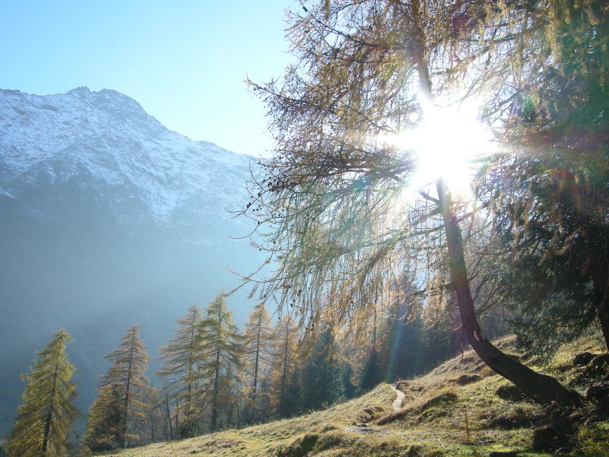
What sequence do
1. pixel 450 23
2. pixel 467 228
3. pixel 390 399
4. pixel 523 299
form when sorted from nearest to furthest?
1. pixel 450 23
2. pixel 467 228
3. pixel 523 299
4. pixel 390 399

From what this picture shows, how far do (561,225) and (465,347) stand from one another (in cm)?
1982

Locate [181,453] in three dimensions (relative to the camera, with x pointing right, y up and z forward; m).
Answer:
(-5.01, -9.15, 14.38)

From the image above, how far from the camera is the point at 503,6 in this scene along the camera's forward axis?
331 cm

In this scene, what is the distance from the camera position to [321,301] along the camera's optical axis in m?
4.30

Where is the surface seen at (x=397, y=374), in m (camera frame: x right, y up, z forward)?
(7.34, -11.52, 27.94)

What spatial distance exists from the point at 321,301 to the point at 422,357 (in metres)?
26.7

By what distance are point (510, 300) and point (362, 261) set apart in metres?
5.16

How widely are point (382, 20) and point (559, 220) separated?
3190 millimetres

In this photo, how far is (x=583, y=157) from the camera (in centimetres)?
340

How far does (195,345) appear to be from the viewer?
25000mm

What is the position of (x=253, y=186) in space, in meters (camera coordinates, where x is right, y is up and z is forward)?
(-0.60, 0.49, 4.10)

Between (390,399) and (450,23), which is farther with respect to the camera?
(390,399)

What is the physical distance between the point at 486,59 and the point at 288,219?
122 inches

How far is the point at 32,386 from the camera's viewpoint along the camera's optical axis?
74.5 feet

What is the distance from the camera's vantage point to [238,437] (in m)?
15.6

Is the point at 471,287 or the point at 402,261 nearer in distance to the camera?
the point at 402,261

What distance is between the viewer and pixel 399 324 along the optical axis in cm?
2731

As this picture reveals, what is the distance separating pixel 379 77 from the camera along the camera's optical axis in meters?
4.63

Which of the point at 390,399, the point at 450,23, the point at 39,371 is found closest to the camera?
the point at 450,23

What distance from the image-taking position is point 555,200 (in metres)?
3.64

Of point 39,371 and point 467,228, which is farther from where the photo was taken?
point 39,371

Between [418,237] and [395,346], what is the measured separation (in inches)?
1010
